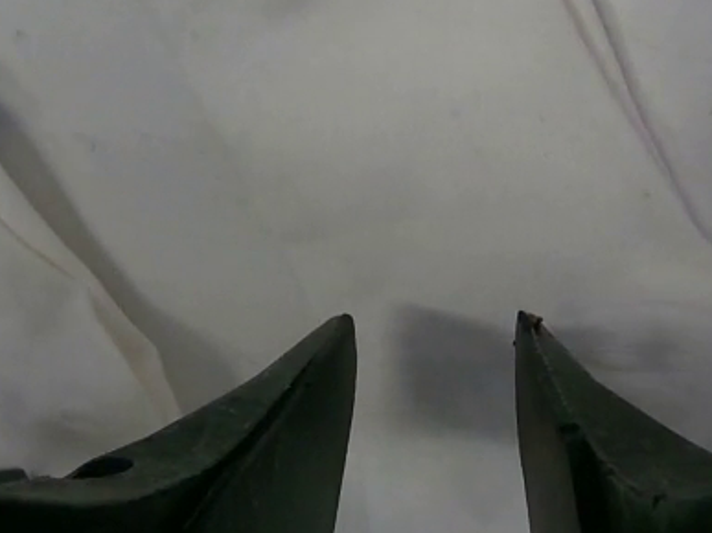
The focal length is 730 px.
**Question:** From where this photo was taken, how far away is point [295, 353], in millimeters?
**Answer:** About 125 mm.

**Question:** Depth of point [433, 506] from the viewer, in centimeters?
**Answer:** About 18.5 cm.

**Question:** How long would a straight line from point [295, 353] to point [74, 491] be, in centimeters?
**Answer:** About 5.9 cm.

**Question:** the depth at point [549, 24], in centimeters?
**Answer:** About 14.3 cm.

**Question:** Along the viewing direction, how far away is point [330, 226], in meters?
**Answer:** About 0.176 m.

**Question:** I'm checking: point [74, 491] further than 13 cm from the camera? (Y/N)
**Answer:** N.

